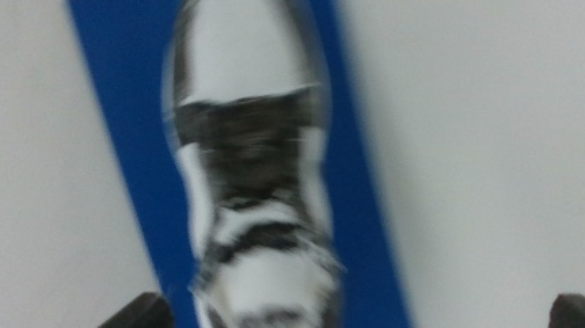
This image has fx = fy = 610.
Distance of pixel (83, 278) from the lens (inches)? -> 9.7 inches
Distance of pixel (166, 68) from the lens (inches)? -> 9.4 inches
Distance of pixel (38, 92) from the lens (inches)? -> 9.3 inches
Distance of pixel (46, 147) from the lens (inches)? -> 9.4 inches
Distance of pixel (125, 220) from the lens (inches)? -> 9.7 inches
